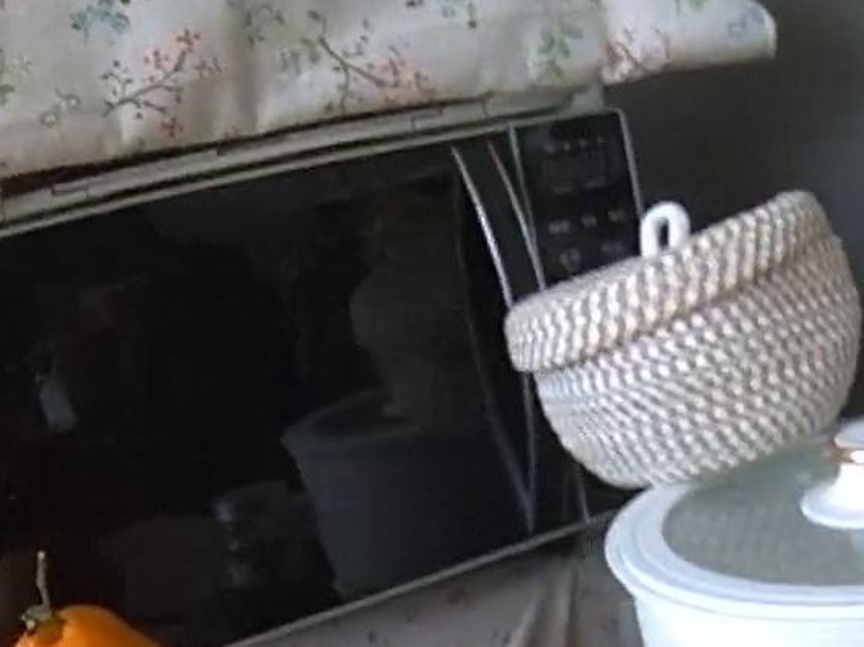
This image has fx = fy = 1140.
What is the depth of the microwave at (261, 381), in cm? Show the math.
Physical size: about 25.8 cm
Opposite edges: (222, 149), (303, 623)
Apparent size = sqrt((303 - 222)^2 + (623 - 149)^2) = 481 px
Distance = focal length * physical size / apparent size = 1140 * 25.8 / 481 = 61.1 cm
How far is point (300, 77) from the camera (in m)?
0.553
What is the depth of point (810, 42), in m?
0.752
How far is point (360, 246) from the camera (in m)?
0.599
